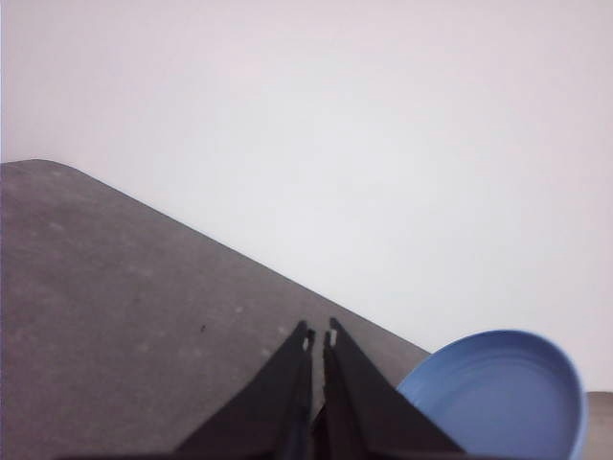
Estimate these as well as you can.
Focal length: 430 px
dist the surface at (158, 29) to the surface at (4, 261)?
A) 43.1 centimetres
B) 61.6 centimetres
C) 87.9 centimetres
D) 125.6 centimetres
A
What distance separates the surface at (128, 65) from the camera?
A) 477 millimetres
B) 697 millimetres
B
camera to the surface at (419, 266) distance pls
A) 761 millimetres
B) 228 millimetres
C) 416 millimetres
A
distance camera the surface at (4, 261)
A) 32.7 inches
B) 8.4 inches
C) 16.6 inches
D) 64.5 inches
C
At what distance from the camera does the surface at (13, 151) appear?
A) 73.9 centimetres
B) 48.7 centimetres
A
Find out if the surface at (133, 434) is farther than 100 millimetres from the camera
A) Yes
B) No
A
